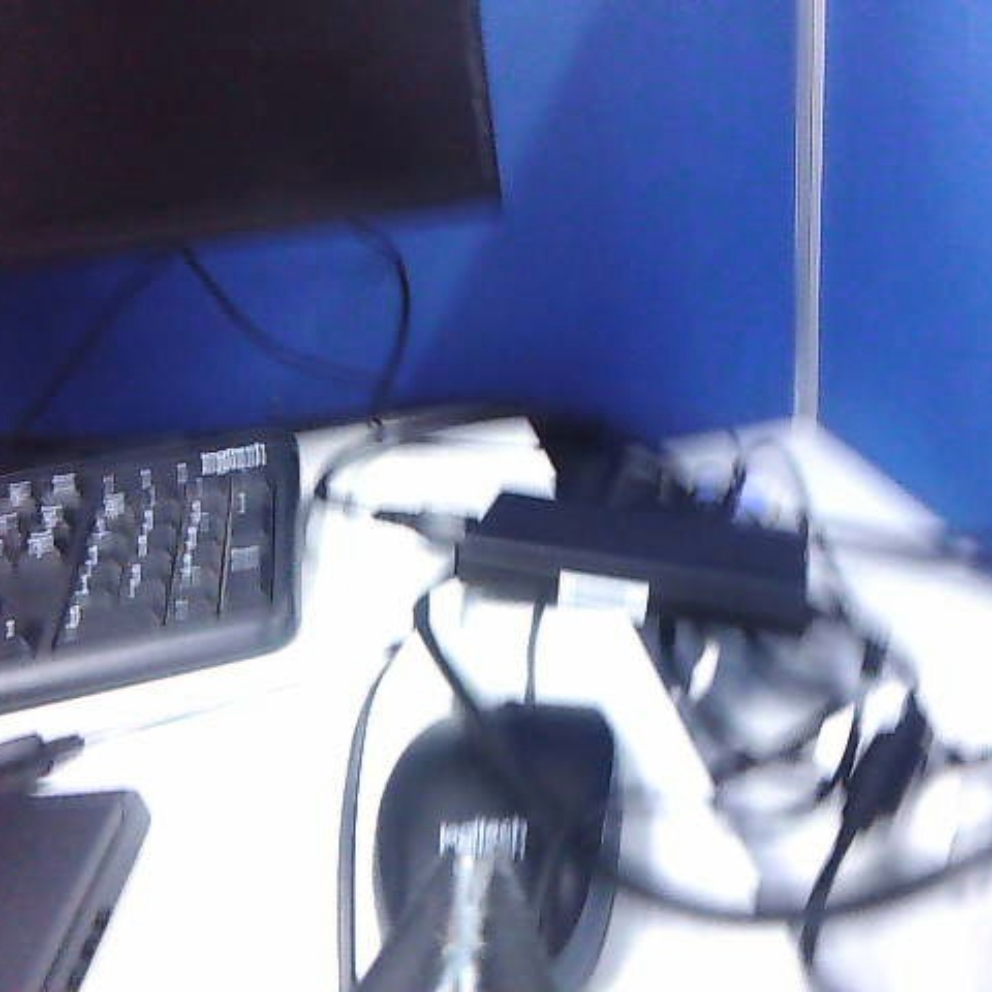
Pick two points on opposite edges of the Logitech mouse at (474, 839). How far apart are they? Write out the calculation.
Actual span ≈ 5.7 cm
Endpoints: (376, 830), (619, 854)
Apparent span = √((619 − 376)² + (854 − 830)²) = 244 px
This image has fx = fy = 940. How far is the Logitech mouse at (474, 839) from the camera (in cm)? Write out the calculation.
Distance = focal length × actual span ÷ apparent span = 940 × 5.7 ÷ 244 = 22.0 cm
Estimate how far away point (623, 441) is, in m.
0.548
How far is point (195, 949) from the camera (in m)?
0.230
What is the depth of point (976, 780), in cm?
28.1
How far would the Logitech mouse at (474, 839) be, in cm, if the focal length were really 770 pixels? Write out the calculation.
Distance = focal length × actual span ÷ apparent span = 770 × 5.7 ÷ 244 = 18.0 cm
